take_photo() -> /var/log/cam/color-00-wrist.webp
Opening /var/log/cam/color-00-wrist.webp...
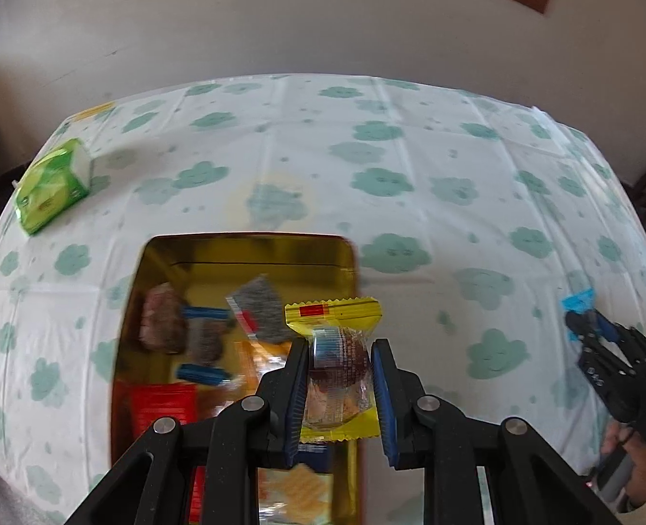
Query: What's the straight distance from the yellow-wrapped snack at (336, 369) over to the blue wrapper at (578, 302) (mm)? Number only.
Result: 294
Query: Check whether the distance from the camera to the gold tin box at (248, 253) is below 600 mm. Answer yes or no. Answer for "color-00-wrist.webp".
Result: Yes.
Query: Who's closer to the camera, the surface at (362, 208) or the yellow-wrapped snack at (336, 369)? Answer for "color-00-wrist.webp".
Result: yellow-wrapped snack at (336, 369)
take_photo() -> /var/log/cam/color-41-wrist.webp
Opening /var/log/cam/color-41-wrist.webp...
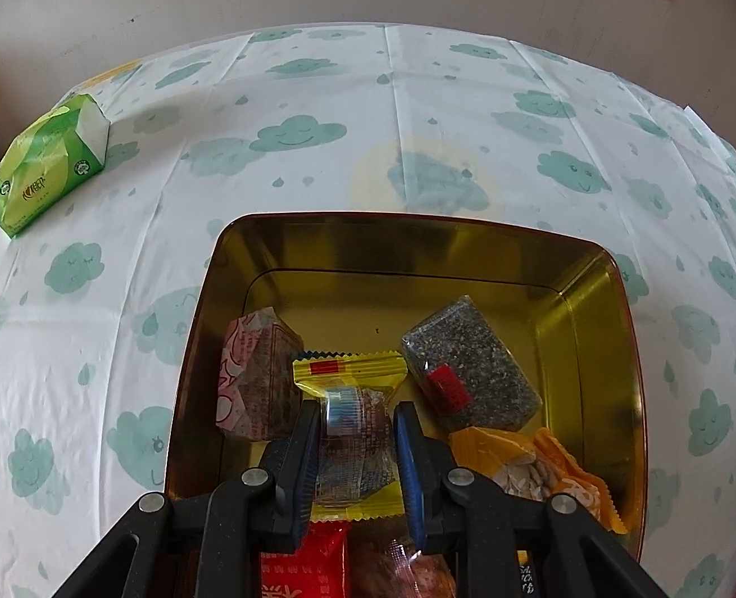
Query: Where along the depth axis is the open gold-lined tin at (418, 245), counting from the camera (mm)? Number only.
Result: 151
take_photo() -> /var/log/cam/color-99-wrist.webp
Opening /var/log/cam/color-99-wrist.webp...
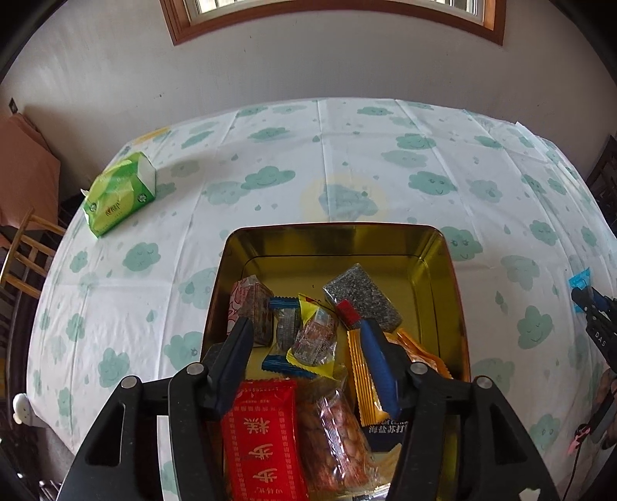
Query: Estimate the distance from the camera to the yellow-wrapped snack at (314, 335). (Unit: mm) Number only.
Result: 151
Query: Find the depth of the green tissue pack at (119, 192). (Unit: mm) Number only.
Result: 262
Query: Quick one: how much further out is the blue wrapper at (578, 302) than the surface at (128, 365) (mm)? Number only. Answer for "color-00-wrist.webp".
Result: 48
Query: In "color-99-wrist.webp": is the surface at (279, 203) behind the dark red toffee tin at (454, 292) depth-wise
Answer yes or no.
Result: Yes.
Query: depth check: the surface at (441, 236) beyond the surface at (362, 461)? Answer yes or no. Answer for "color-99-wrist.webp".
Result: Yes.
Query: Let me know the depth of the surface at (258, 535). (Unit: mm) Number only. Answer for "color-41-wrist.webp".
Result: 59
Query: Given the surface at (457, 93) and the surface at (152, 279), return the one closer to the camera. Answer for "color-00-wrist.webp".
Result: surface at (152, 279)
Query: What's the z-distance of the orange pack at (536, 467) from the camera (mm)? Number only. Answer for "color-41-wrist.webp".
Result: 98
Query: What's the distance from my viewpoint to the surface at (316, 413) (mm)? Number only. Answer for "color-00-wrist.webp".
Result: 107
